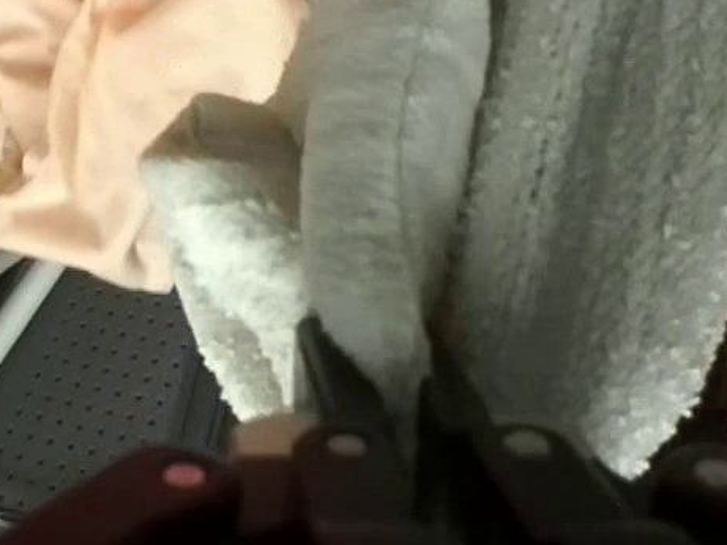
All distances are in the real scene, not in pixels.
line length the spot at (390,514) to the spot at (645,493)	3.3 cm
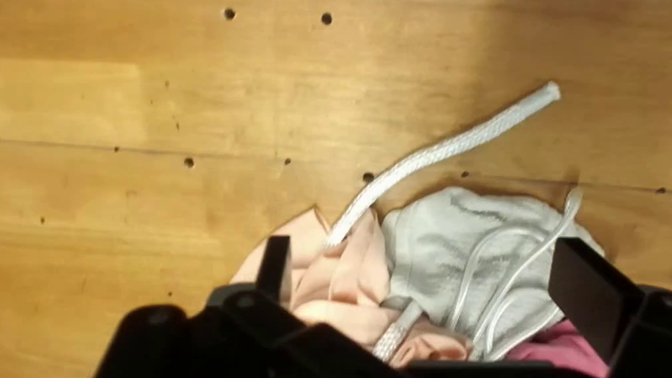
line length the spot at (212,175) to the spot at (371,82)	16.0 cm
